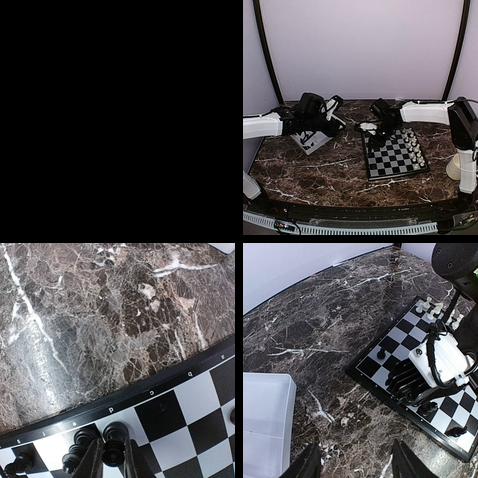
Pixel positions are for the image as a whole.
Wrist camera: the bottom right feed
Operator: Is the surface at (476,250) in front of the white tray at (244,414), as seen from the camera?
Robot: yes
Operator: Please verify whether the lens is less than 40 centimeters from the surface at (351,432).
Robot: yes
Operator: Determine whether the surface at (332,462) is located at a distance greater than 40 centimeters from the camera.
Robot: no
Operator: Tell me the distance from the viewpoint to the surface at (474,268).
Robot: 8.8 centimeters
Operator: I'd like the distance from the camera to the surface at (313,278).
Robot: 44.6 centimeters
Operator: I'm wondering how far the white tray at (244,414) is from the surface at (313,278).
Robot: 40.7 centimeters
